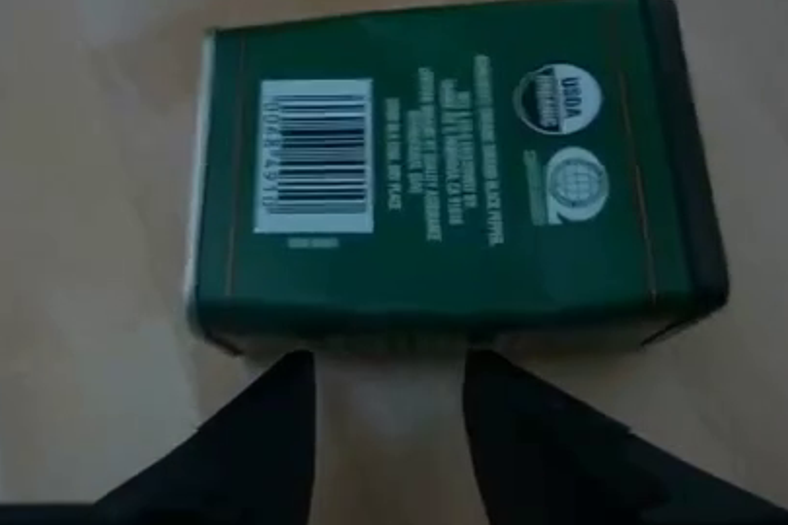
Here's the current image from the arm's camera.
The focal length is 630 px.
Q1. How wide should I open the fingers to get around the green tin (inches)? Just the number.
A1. 3.2

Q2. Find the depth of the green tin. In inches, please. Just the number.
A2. 3.9

